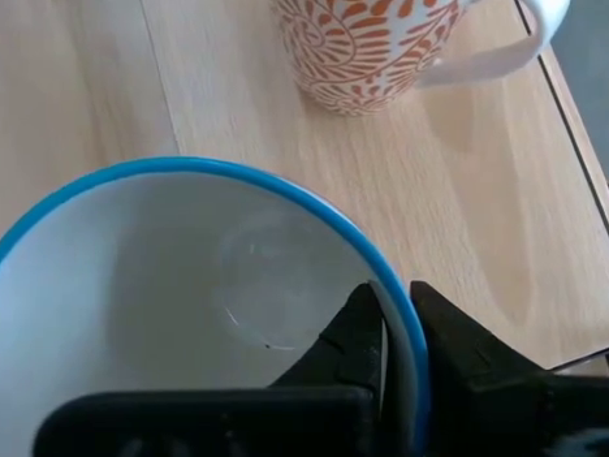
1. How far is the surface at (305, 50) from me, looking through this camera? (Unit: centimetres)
16.1 cm.
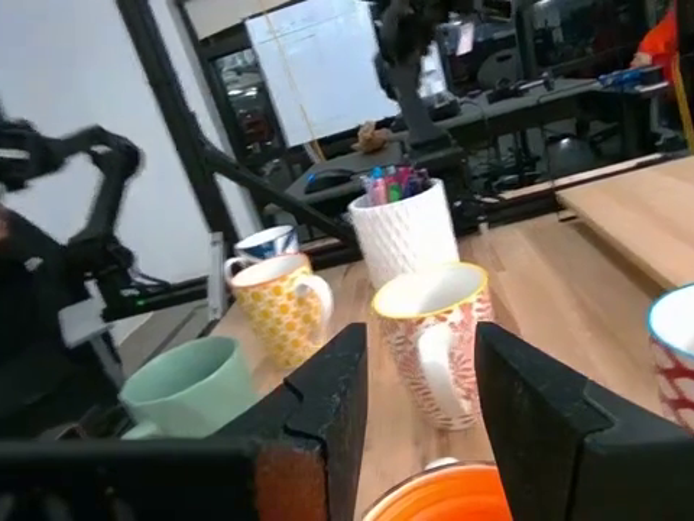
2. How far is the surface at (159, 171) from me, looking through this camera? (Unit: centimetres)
284.1 cm.
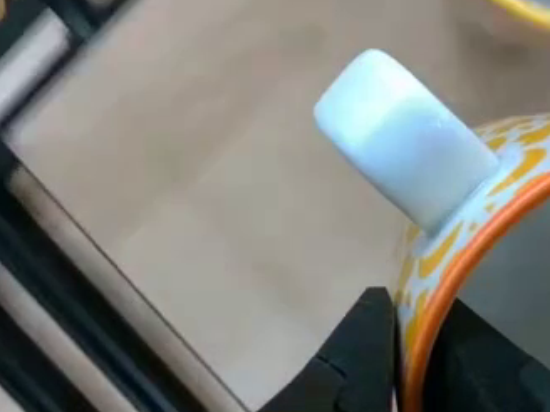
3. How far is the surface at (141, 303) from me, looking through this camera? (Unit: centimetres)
31.7 cm.
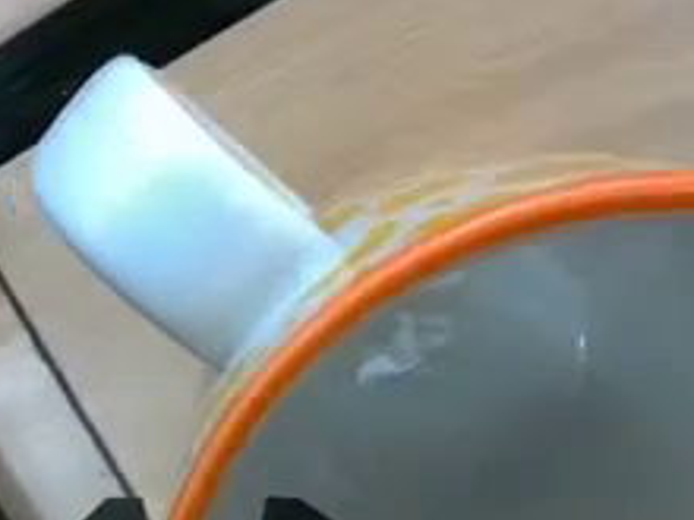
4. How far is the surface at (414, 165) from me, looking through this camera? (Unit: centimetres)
18.8 cm.
